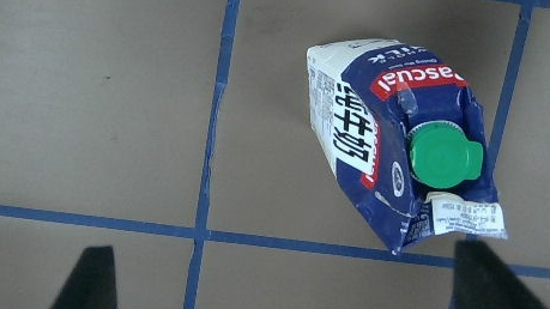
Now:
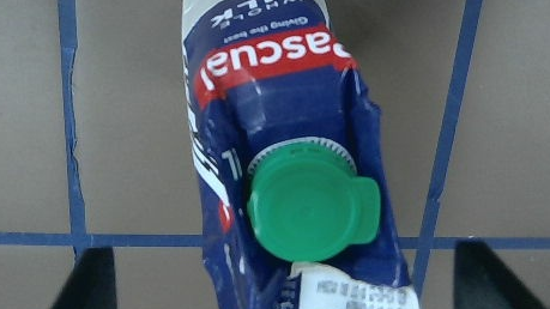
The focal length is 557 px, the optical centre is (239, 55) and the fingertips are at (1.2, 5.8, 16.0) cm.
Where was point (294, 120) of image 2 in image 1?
[434, 110]
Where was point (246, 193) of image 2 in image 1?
[408, 146]
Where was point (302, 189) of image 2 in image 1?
[442, 145]
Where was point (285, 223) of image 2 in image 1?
[430, 164]
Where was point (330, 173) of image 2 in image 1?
[456, 138]
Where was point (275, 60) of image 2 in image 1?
[422, 78]
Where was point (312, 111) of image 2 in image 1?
[444, 106]
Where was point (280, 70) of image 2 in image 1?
[426, 84]
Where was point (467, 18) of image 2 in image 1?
[505, 89]
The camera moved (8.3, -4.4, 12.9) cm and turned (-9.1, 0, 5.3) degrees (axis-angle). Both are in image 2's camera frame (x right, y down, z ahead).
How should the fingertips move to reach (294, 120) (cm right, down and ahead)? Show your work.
Same point in image 1: (434, 110)
Lens distortion: small
With the camera's turn undone = (434, 110) rotated by (9.1, 0, -5.3) degrees = (434, 3)
Shift in x = 434 − 294 = 140 px
Pixels from centre = 434 − 239 = 195 px
Depth = (focal length × move right − pixels from centre × move ahead) / shift = (557 × 8.3 − 195 × 12.9) / 140 = (4623.1 − 2515.5) / 140 = 2107.6 / 140 = 15.1 cm
Right of the camera = (x − centre x) × depth / focal length = (294 − 239) × 15.1 / 557 = 1.5 cm
Down from the camera = (y − centre y) × depth / focal length = (120 − 55) × 15.1 / 557 = 1.8 cm
Offset = (right, down, depth) − fingertips = (1.5, 1.8, 15.1) − (1.2, 5.8, 16.0) = (0.3, -4.0, -0.9) cm
Between the fingers? no
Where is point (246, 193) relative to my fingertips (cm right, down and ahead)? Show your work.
Same point in image 1: (408, 146)
Lens distortion: small
With the camera's turn undone = (408, 146) rotated by (9.1, 0, -5.3) degrees = (410, 41)
Shift in x = 410 − 246 = 164 px
Pixels from centre = 410 − 239 = 171 px
Depth = (focal length × move right − pixels from centre × move ahead) / shift = (557 × 8.3 − 171 × 12.9) / 164 = (4623.1 − 2205.9) / 164 = 2417.2 / 164 = 14.7 cm
Right of the camera = (x − centre x) × depth / focal length = (246 − 239) × 14.7 / 557 = 0.2 cm
Down from the camera = (y − centre y) × depth / focal length = (193 − 55) × 14.7 / 557 = 3.6 cm
Offset = (right, down, depth) − fingertips = (0.2, 3.6, 14.7) − (1.2, 5.8, 16.0) = (-1.0, -2.2, -1.3) cm
Between the fingers? no
